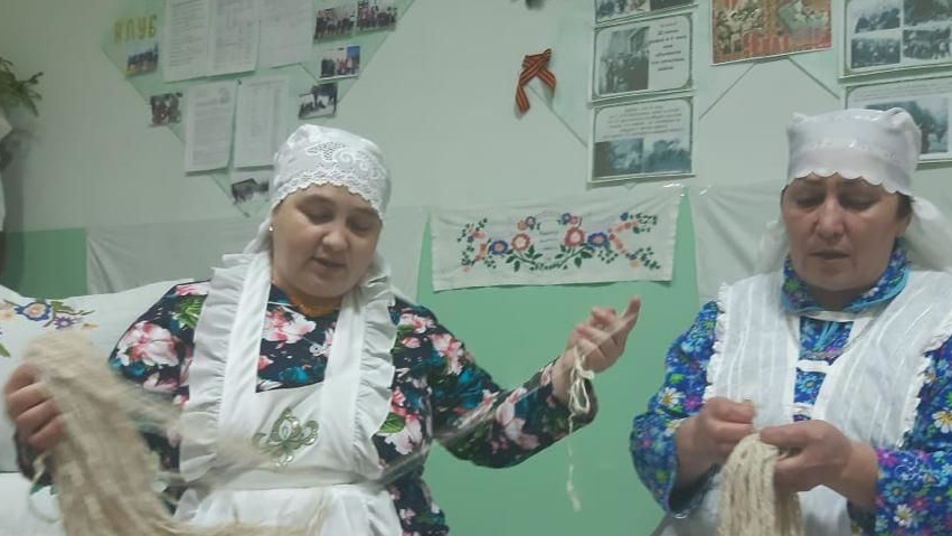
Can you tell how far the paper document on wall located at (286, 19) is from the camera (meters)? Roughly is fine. Approximately 3.95 m.
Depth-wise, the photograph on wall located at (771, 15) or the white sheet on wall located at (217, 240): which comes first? The photograph on wall.
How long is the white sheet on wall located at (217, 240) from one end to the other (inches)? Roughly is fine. Approximately 36 in.
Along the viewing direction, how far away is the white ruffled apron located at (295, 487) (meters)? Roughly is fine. Approximately 2.75 m.
